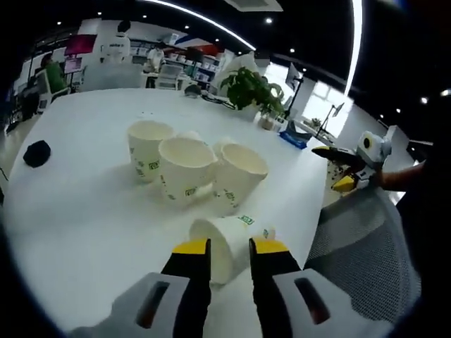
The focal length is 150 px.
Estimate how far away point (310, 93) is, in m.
4.29
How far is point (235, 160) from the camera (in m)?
0.23
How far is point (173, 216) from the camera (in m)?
0.20
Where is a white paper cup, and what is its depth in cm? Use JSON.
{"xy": [235, 184], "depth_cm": 19.1}
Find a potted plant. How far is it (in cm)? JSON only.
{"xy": [249, 91], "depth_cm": 72.8}
